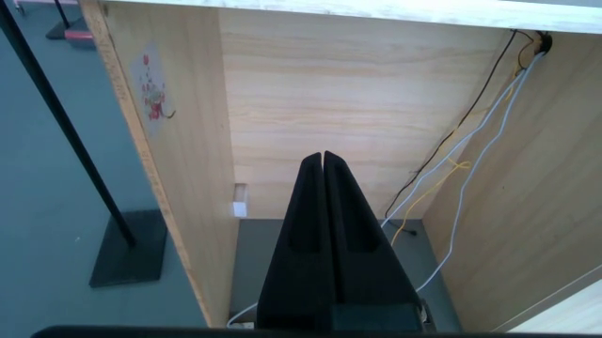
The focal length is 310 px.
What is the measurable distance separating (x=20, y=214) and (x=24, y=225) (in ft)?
0.19

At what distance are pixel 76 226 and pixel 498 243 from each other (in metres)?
1.36

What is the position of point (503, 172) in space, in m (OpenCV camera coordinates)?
(0.548, -0.012, 0.843)

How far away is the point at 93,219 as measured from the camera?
44.84 inches

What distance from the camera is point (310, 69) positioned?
2.545 ft

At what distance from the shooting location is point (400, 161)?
1036 mm

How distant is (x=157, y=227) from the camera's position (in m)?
1.15

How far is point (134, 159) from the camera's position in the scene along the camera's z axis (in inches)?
52.73

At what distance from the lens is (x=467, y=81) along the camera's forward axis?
832 mm

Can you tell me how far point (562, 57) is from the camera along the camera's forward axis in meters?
0.69

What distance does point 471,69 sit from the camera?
810 millimetres

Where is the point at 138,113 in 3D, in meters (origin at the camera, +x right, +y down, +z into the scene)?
(-0.152, -0.060, 0.297)

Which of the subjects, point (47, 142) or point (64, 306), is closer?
point (64, 306)

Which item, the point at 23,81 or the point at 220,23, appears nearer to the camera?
the point at 220,23

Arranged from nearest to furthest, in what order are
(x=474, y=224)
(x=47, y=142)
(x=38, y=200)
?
(x=474, y=224) → (x=38, y=200) → (x=47, y=142)

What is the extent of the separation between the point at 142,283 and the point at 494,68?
1.20m

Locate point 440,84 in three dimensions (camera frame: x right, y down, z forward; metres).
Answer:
(0.377, -0.245, 0.837)

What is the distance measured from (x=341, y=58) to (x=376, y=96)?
152 millimetres

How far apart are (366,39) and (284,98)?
0.25 meters

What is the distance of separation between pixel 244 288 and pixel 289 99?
62.6 centimetres

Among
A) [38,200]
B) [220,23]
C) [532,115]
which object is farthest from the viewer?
[38,200]

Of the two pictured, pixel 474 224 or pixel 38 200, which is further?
pixel 38 200

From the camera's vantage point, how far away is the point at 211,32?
603 mm
